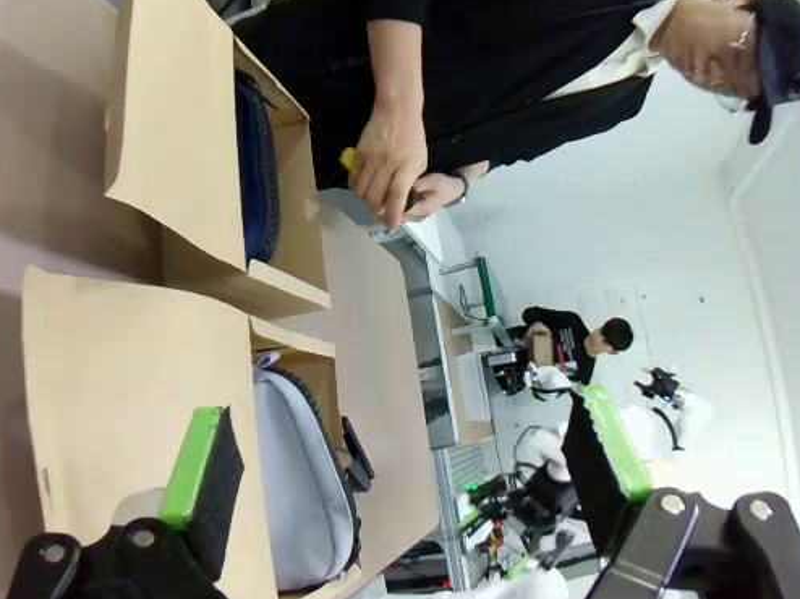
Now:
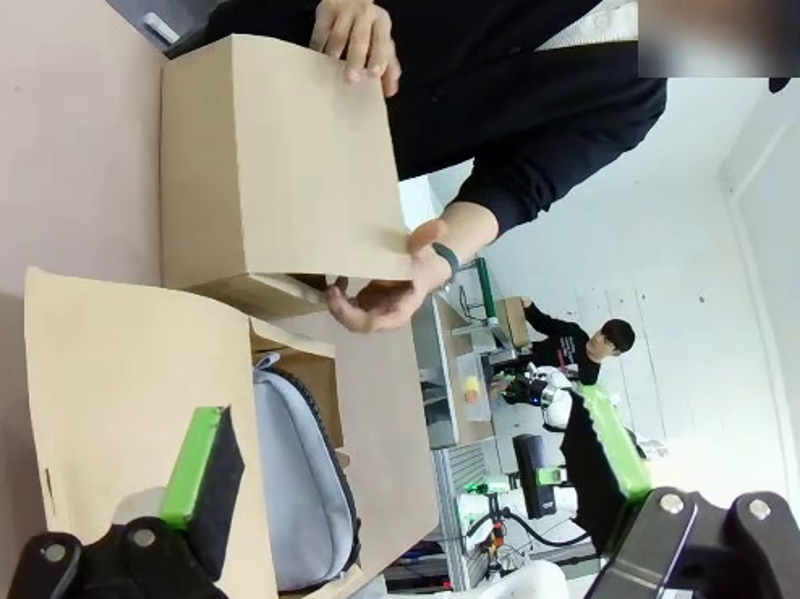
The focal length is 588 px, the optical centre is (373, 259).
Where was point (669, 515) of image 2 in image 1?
on the gripper
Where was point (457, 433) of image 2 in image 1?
[457, 432]
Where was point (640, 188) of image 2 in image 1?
[640, 187]
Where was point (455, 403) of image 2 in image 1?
[455, 403]
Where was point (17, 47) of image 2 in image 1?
[16, 45]
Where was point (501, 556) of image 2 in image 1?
[501, 556]
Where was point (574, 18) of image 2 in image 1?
moved
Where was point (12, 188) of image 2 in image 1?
[10, 186]
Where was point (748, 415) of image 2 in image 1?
[748, 414]
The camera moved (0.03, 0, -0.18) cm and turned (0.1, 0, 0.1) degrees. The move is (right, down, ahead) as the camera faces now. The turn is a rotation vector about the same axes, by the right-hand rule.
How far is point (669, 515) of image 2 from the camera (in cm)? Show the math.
Match in image 1: it moves with the camera, so can't triangulate
Depth by eye ≈ 8.6 cm
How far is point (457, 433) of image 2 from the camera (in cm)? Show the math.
Match in image 1: (457, 432)
Lens distortion: small
Corrected for the turn = (457, 432) rotated by (-0.1, 0, -0.1) degrees = (457, 433)
Parallax in x = 457 - 457 = 0 px, too small to triangulate
Depth by eye ≈ 211.5 cm
